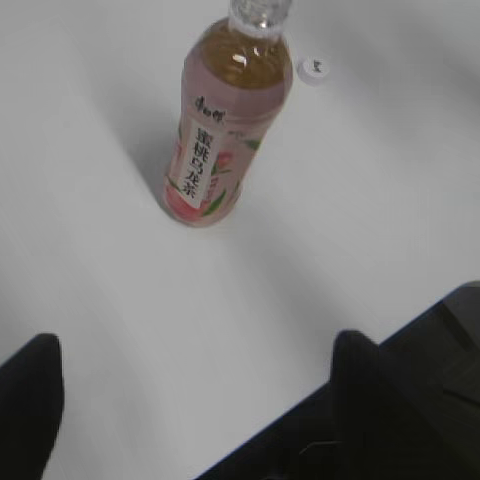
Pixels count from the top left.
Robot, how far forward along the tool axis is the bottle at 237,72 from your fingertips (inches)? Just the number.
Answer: 6.7
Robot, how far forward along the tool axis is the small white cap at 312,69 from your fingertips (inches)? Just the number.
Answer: 16.2
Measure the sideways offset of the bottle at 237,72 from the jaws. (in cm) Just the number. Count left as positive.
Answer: -2.3
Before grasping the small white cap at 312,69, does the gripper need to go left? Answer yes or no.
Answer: No
